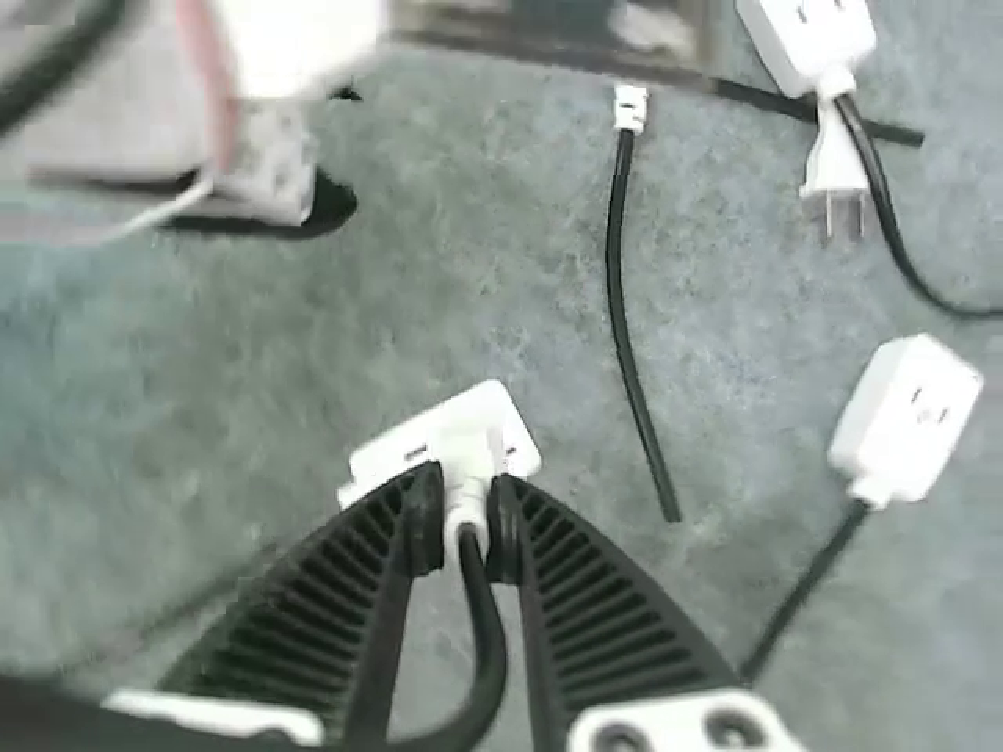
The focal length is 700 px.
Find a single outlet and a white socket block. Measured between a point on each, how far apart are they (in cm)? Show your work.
Single outlet: pixel (906, 412), depth ~ 23.0 cm
White socket block: pixel (459, 411), depth ~ 20.2 cm
Offset in the image plane ~ 14.3 cm
Depth offset = 23.0 - 20.2 = 2.8 cm
Distance = sqrt(offset in the image plane**2 + depth offset**2) = sqrt(14.3**2 + 2.8**2) = 14.6 cm
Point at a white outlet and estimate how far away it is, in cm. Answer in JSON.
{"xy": [804, 35], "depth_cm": 22.8}
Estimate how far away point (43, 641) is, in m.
0.194
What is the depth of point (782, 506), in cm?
23.9
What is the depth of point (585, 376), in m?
0.229
